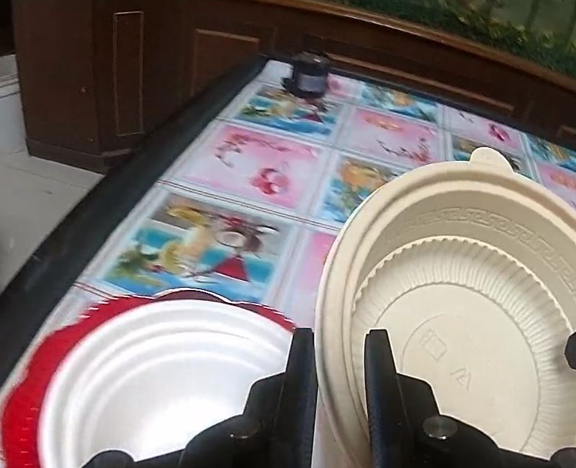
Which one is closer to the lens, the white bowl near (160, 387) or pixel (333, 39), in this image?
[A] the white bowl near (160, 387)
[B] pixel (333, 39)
A

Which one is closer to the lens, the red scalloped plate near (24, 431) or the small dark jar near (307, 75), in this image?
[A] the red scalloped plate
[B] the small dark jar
A

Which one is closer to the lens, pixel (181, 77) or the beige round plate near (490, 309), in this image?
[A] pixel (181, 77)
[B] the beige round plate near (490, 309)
B

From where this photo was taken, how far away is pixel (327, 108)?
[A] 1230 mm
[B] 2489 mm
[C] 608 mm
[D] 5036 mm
C

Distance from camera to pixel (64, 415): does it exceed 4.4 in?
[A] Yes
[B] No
A

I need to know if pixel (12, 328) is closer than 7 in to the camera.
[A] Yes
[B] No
B

